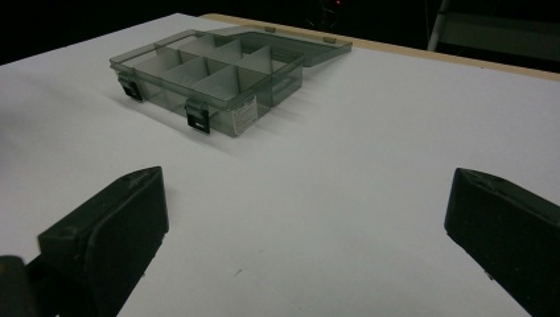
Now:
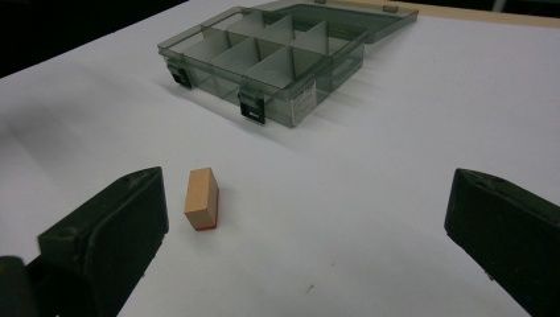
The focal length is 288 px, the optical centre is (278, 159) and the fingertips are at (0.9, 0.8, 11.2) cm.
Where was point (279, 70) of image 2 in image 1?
[225, 86]
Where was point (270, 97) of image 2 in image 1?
[215, 109]
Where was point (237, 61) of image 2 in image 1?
[186, 77]
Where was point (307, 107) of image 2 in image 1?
[248, 119]
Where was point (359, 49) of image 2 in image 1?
[297, 71]
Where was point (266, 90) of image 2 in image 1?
[210, 102]
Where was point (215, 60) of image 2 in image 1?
[165, 74]
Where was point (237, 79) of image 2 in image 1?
[184, 92]
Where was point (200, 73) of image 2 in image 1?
[150, 87]
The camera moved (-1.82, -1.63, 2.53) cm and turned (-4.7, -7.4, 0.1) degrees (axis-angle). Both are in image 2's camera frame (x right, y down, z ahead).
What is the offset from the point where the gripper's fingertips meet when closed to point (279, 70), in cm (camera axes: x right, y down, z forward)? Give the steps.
Same point in image 1: (225, 86)
Lens distortion: small
With the camera's turn undone = (225, 86) rotated by (4.7, 7.4, -0.1) degrees = (262, 62)
Disparity in x = 262 - 279 = -17 px
Pixels from centre = 262 - 278 = -16 px
Depth = (focal length · move right - pixels from centre · move ahead) / disparity = (288 · (-1.82) - (-16) · 2.53) / (-17) = (-524.16 - (-40.48)) / (-17) = -483.68 / (-17) = 28.5 cm
Right of the camera = (x - centre x) · depth / focal length = (279 - 278) · 28.5 / 288 = 0.1 cm
Down from the camera = (y - centre y) · depth / focal length = (70 - 159) · 28.5 / 288 = -8.8 cm
Offset = (right, down, depth) - fingertips = (0.1, -8.8, 28.5) - (0.9, 0.8, 11.2) = (-0.8, -9.6, 17.3) cm
Would the fingertips close on that exact spot? no
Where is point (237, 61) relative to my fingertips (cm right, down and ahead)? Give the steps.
Same point in image 1: (186, 77)
Lens distortion: small
With the camera's turn undone = (186, 77) rotated by (4.7, 7.4, -0.1) degrees = (224, 54)
Disparity in x = 224 - 237 = -13 px
Pixels from centre = 224 - 278 = -54 px
Depth = (focal length · move right - pixels from centre · move ahead) / disparity = (288 · (-1.82) - (-54) · 2.53) / (-13) = (-524.16 - (-136.62)) / (-13) = -387.54 / (-13) = 29.8 cm
Right of the camera = (x - centre x) · depth / focal length = (237 - 278) · 29.8 / 288 = -4.2 cm
Down from the camera = (y - centre y) · depth / focal length = (61 - 159) · 29.8 / 288 = -10.1 cm
Offset = (right, down, depth) - fingertips = (-4.2, -10.1, 29.8) - (0.9, 0.8, 11.2) = (-5.1, -10.9, 18.6) cm
Would the fingertips close on that exact spot? no
